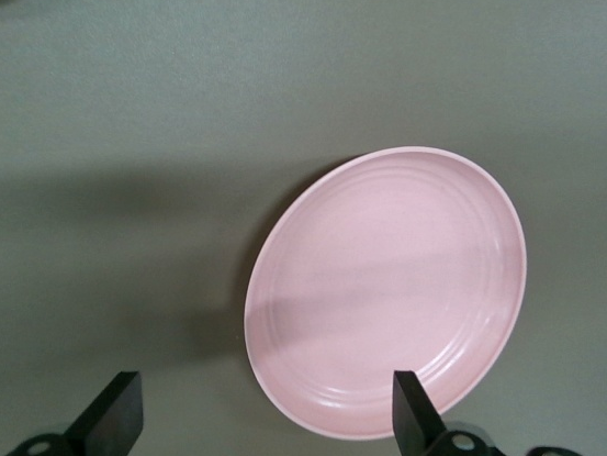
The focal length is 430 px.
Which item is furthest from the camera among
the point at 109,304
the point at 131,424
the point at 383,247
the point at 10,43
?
the point at 383,247

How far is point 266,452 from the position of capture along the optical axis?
0.297m

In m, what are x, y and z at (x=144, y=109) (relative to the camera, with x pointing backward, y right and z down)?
(-0.217, -0.083, -0.062)

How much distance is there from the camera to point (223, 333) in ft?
0.866

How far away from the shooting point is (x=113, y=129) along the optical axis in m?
0.215

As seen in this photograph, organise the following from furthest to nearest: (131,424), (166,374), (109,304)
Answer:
(166,374) → (109,304) → (131,424)

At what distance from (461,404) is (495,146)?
0.205m

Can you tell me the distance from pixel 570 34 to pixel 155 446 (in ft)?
1.267

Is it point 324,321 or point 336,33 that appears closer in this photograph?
point 336,33

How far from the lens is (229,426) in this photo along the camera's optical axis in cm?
28.3

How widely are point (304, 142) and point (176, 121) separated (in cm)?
7.3

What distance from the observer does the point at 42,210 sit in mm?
214

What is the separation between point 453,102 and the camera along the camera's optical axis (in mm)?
273

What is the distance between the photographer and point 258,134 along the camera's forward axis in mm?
239

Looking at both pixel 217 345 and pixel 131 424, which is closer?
pixel 131 424

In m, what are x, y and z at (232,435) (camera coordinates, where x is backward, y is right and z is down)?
(-0.285, -0.048, 0.139)

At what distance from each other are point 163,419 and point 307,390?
94 mm

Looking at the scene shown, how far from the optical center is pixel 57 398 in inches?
9.50

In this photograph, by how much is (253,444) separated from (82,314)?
5.72 inches

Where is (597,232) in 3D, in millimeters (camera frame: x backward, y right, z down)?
(-344, 237, 3)

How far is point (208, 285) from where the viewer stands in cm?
25.3

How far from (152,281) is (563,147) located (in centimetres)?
29.9

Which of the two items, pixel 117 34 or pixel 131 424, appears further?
pixel 117 34
